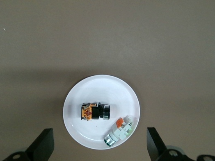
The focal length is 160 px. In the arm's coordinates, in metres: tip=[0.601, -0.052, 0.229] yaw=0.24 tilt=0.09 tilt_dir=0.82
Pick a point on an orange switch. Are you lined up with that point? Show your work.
Orange switch: at (94, 111)
Where the gripper would land: (98, 91)
Gap right in the image ≈ -0.010 m
Gap up in the image ≈ -0.042 m
Image right, in the arm's axes = (cos(yaw), sin(yaw)) = (cos(0.24), sin(0.24)) = (0.971, 0.238)
Image up, in the arm's axes = (-sin(yaw), cos(yaw)) = (-0.238, 0.971)
Move = gap right * image right + gap up * image up = -0.010 * (0.971, 0.238) + (-0.042) * (-0.238, 0.971) = (0.000, -0.043) m
Target = tip + move = (0.601, -0.052) + (0.000, -0.043) = (0.601, -0.095) m
Length of the move = sqrt(0.000^2 + (-0.043)^2) = 0.043 m
Lined up (within 0.02 m)? 0.043 >= 0.02, so no
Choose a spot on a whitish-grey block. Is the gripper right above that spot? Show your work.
Whitish-grey block: at (118, 132)
Where the gripper would land: (98, 91)
Gap right in the image ≈ 0.045 m
Gap up in the image ≈ -0.093 m
Image right, in the arm's axes = (cos(yaw), sin(yaw)) = (cos(0.24), sin(0.24)) = (0.971, 0.238)
Image up, in the arm's axes = (-sin(yaw), cos(yaw)) = (-0.238, 0.971)
Move = gap right * image right + gap up * image up = 0.045 * (0.971, 0.238) + (-0.093) * (-0.238, 0.971) = (0.066, -0.080) m
Target = tip + move = (0.601, -0.052) + (0.066, -0.080) = (0.667, -0.132) m
Length of the move = sqrt(0.066^2 + (-0.080)^2) = 0.104 m
Lined up (within 0.02 m)? 0.104 >= 0.02, so no
